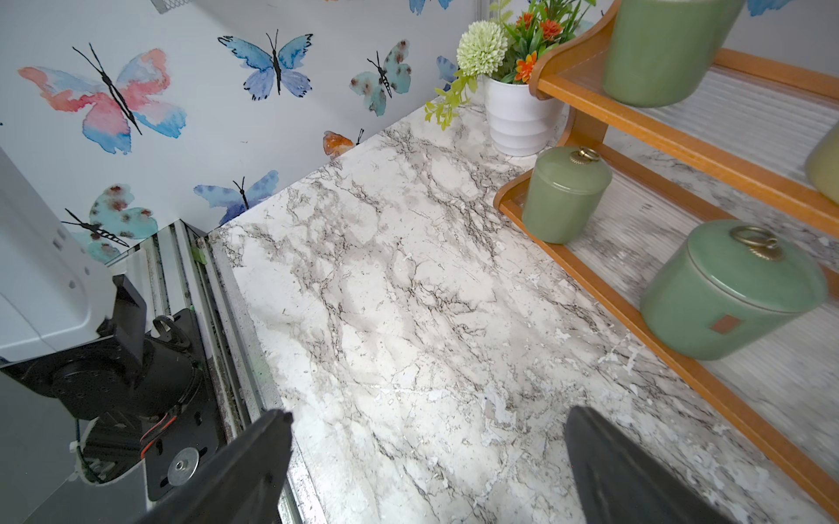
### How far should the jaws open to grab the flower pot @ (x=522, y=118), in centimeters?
10.1

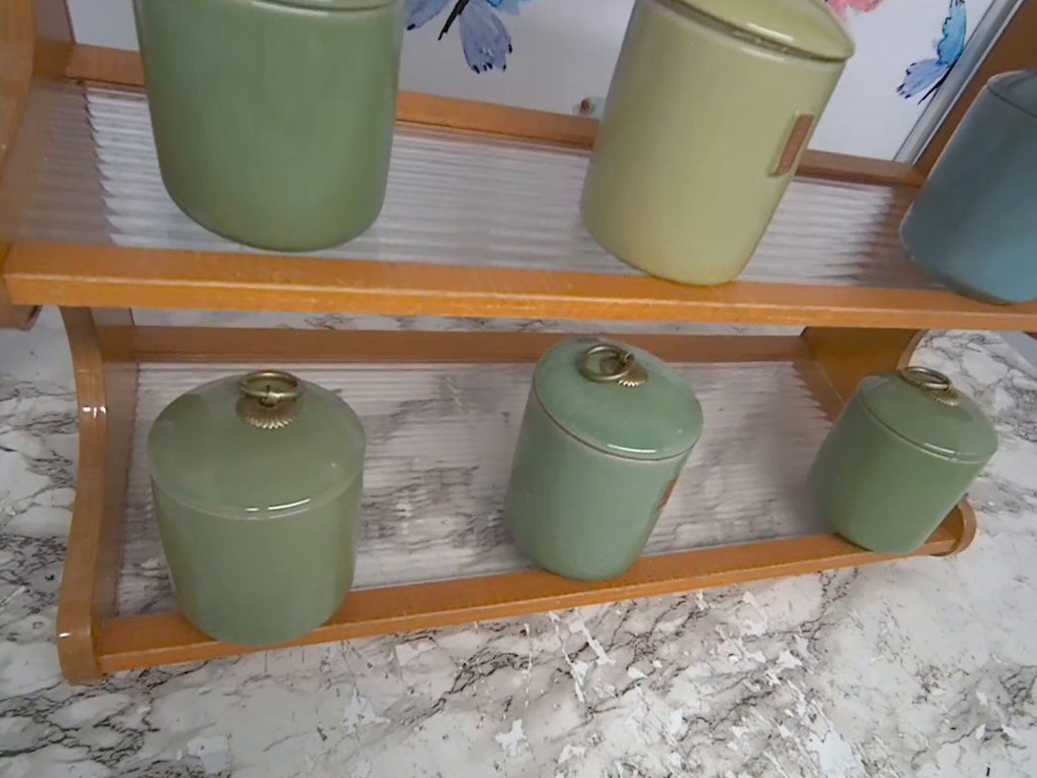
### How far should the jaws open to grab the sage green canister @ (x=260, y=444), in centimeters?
6.9

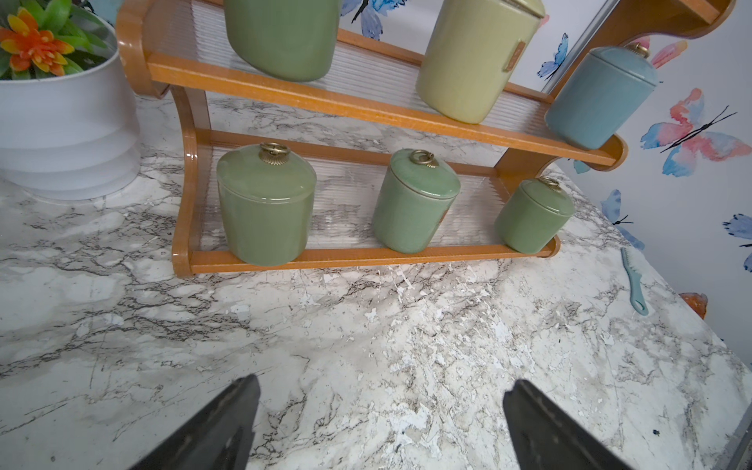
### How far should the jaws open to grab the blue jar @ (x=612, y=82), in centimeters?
7.2

